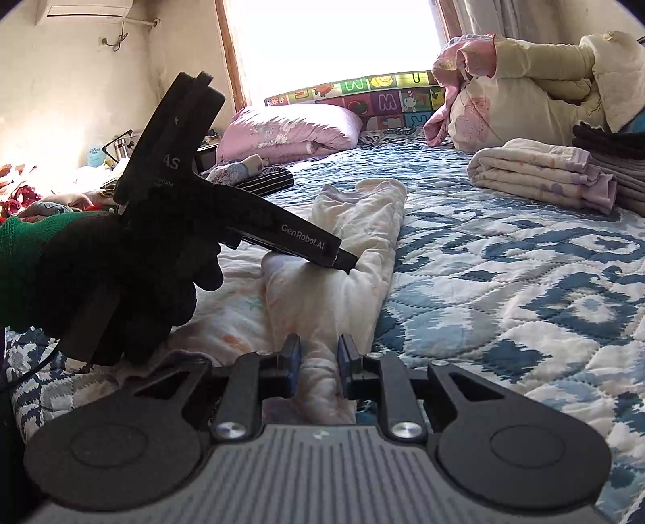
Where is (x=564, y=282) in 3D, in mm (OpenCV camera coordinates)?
(177, 7, 163)

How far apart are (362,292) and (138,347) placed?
0.14 metres

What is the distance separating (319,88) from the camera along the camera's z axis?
1571 millimetres

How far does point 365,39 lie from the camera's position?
1408 mm

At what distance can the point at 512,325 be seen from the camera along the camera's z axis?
0.478ft

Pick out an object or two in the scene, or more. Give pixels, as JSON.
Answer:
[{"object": "long soft roll", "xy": [354, 250]}, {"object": "green cuff", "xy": [19, 272]}]

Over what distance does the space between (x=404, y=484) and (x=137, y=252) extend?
0.15 metres

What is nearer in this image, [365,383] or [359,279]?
[365,383]

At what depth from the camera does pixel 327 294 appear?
0.16 meters

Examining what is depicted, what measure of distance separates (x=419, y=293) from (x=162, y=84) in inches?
103.31

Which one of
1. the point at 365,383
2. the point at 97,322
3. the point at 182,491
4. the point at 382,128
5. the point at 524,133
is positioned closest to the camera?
the point at 182,491

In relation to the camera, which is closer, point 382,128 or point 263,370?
point 263,370

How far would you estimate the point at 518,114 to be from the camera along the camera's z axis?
58.7 cm

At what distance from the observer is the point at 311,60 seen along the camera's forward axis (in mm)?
1561

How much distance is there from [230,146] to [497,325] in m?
1.42

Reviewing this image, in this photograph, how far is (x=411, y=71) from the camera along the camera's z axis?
134.5 centimetres

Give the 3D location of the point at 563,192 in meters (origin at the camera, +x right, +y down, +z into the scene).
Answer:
(0.327, -0.107, 0.291)

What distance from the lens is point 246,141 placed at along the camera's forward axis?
1.27m
